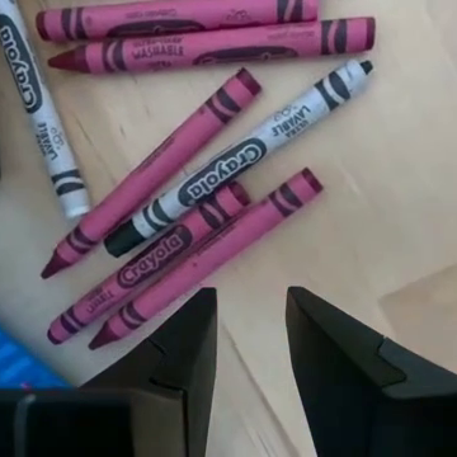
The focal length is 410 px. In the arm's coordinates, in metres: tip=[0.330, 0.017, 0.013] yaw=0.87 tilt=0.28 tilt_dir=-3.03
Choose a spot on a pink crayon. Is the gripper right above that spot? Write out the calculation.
Pink crayon: at (293, 194)
Going straight down, the gripper lands at: (265, 283)
Offset right in the picture ≈ 0.007 m
Offset up in the picture ≈ 0.027 m
Picture right, in the arm's axes = (cos(yaw), sin(yaw)) = (cos(0.87), sin(0.87)) = (0.645, 0.764)
Picture up, in the arm's axes = (-sin(yaw), cos(yaw)) = (-0.764, 0.645)
Move = offset right * picture right + offset up * picture up = 0.007 * (0.645, 0.764) + 0.027 * (-0.764, 0.645) = (-0.016, 0.023) m
Goal = tip + move = (0.330, 0.017) + (-0.016, 0.023) = (0.314, 0.040) m
Length of the move = sqrt((-0.016)^2 + 0.023^2) = 0.028 m
Lined up (within 0.02 m)? 0.028 >= 0.02, so no
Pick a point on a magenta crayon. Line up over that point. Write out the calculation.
Magenta crayon: at (342, 36)
Going straight down, the gripper lands at: (265, 283)
Offset right in the picture ≈ 0.019 m
Offset up in the picture ≈ 0.068 m
Picture right, in the arm's axes = (cos(yaw), sin(yaw)) = (cos(0.87), sin(0.87)) = (0.645, 0.764)
Picture up, in the arm's axes = (-sin(yaw), cos(yaw)) = (-0.764, 0.645)
Move = offset right * picture right + offset up * picture up = 0.019 * (0.645, 0.764) + 0.068 * (-0.764, 0.645) = (-0.040, 0.058) m
Goal = tip + move = (0.330, 0.017) + (-0.040, 0.058) = (0.290, 0.075) m
Length of the move = sqrt((-0.040)^2 + 0.058^2) = 0.070 m
Lined up before moving (within 0.02 m)? 0.070 >= 0.02, so no
